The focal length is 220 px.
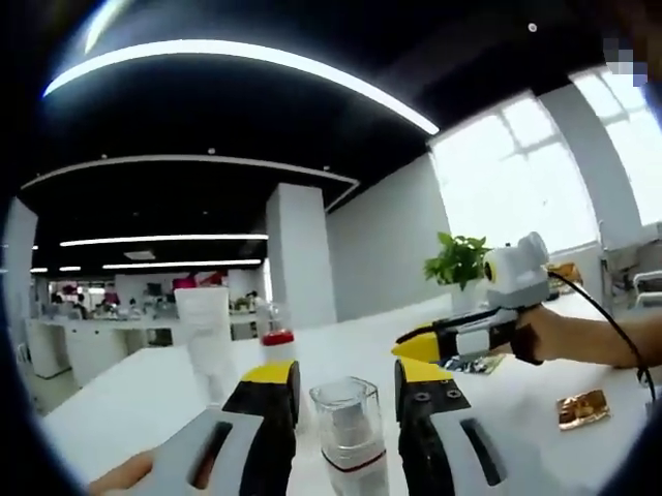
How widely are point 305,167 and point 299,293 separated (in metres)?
1.703

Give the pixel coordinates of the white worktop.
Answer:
(124,402)

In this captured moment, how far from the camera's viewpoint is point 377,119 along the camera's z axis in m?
2.160

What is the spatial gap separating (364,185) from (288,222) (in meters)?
1.468

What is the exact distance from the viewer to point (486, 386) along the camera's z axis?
218 mm

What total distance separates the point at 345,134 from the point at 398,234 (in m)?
1.520

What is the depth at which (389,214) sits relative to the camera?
3.123 meters

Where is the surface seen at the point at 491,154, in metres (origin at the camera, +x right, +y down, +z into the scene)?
(1.698, -1.210, 1.835)

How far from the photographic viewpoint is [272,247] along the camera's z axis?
119.52 inches

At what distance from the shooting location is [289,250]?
283.1cm

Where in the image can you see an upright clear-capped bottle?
(349, 434)

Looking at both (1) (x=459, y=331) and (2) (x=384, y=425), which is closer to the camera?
(1) (x=459, y=331)

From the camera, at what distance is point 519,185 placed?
5.349 ft

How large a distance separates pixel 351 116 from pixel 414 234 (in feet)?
5.519

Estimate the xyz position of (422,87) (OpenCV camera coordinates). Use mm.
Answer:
(850, -1831, 1649)

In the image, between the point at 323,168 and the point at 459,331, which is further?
the point at 323,168

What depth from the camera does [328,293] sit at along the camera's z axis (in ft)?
9.983

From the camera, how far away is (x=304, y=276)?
289.3 cm

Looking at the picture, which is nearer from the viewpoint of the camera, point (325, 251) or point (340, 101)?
point (340, 101)
